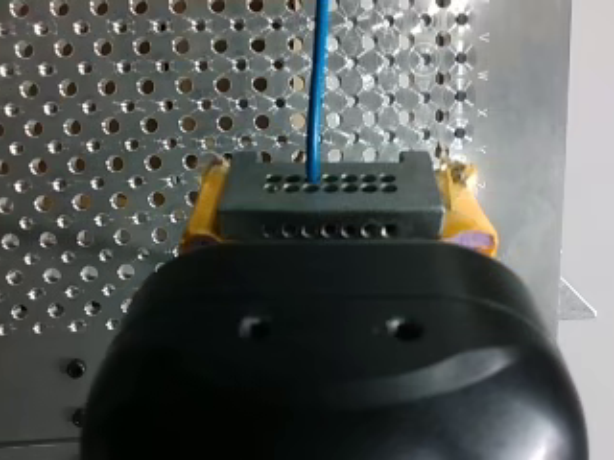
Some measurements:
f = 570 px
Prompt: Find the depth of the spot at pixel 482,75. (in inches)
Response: Its depth is about 12.6 inches.

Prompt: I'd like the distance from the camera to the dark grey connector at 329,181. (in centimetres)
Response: Its depth is about 12.0 centimetres.

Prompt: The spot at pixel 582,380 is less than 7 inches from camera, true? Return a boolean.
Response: false

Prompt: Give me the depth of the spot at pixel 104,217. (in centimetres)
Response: Roughly 31.9 centimetres from the viewpoint.

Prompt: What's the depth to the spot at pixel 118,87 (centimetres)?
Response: The spot at pixel 118,87 sits about 30.7 centimetres away.

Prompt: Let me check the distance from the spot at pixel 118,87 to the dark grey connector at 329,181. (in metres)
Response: Roughly 0.224 metres in a straight line.

